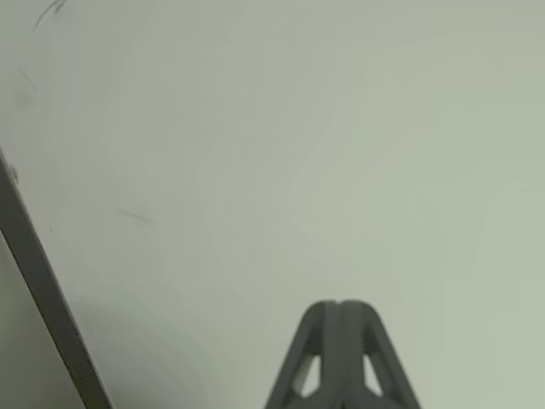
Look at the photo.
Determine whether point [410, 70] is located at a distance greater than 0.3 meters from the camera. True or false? True.
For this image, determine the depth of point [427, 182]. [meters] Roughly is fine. 0.47 meters.
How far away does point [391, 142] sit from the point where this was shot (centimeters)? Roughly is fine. 46 centimeters.
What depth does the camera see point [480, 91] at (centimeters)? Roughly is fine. 43 centimeters.
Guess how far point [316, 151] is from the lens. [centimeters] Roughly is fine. 48 centimeters.
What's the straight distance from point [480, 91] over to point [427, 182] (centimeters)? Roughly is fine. 8 centimeters.
